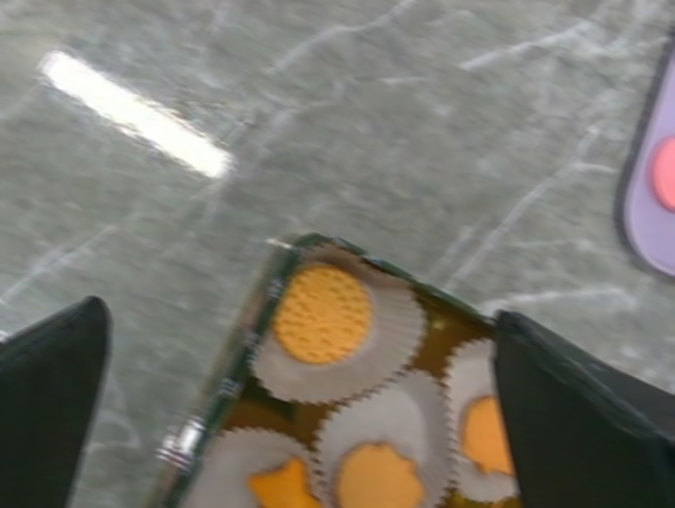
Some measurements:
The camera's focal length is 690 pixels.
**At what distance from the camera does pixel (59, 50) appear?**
0.310 meters

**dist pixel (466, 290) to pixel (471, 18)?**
0.144 meters

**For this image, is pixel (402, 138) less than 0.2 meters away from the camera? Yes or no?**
no

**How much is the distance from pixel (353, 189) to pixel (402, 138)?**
0.038 meters

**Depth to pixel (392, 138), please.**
0.355 meters

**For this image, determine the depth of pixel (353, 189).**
0.350 meters

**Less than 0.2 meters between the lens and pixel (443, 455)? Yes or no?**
no

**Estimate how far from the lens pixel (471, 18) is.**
0.364 meters

